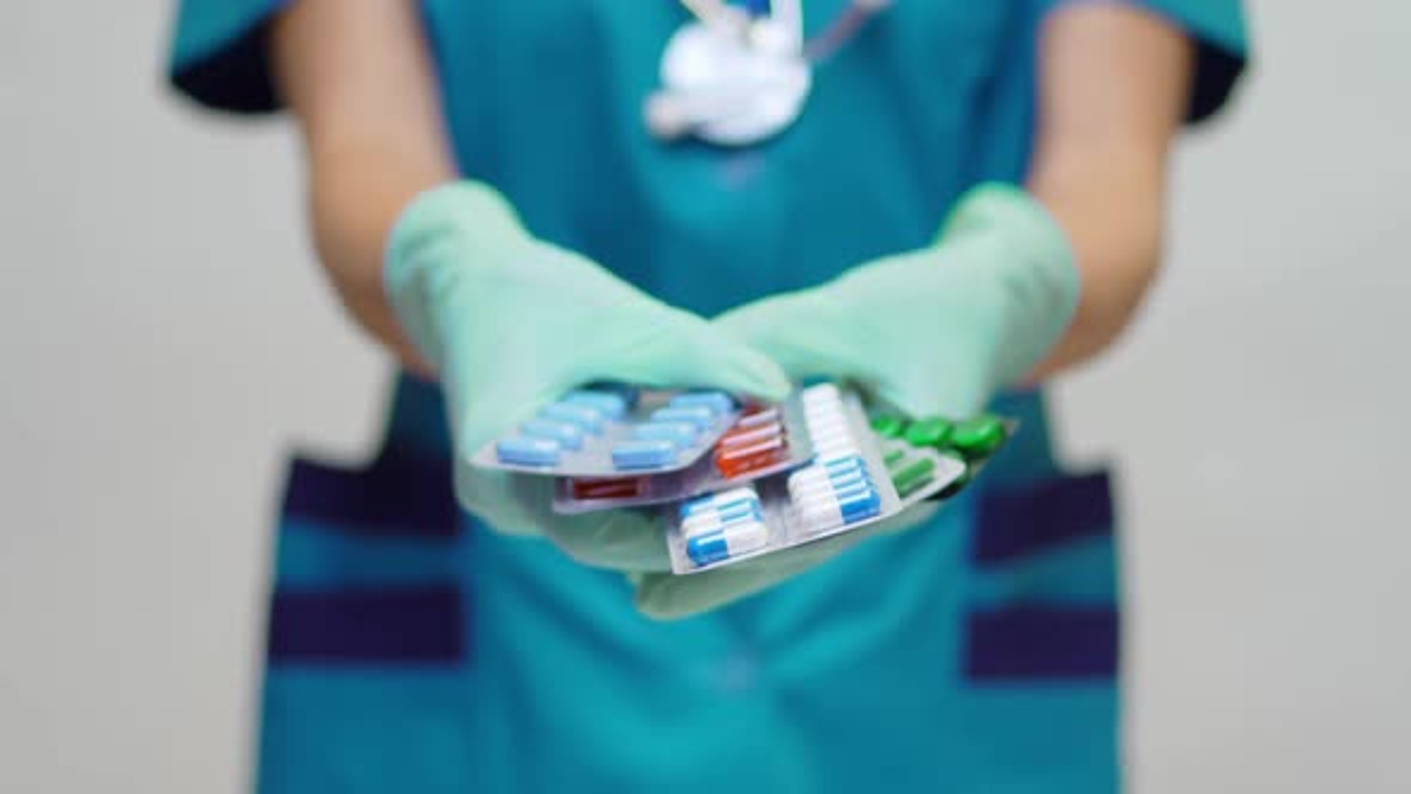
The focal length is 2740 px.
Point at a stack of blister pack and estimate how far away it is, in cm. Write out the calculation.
Location: (742, 465)
Endpoints: (474, 460), (981, 465)
Span in the image = sqrt((981 - 474)**2 + (465 - 460)**2) = 507 px
Physical span ~ 16.1 cm
Depth = focal length * physical span / span in the image = 2740 * 16.1 / 507 = 87.0 cm
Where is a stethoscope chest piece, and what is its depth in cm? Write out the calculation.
Location: (728, 84)
Endpoints: (649, 99), (809, 72)
Span in the image = sqrt((809 - 649)**2 + (99 - 72)**2) = 162 px
Physical span ~ 6.1 cm
Depth = focal length * physical span / span in the image = 2740 * 6.1 / 162 = 103.2 cm
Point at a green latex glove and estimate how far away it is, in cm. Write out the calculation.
Location: (905, 347)
Endpoints: (646, 611), (1043, 209)
Span in the image = sqrt((1043 - 646)**2 + (611 - 209)**2) = 565 px
Physical span ~ 20.3 cm
Depth = focal length * physical span / span in the image = 2740 * 20.3 / 565 = 98.4 cm
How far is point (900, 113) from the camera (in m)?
1.060
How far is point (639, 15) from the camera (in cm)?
104.0
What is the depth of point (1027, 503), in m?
1.127
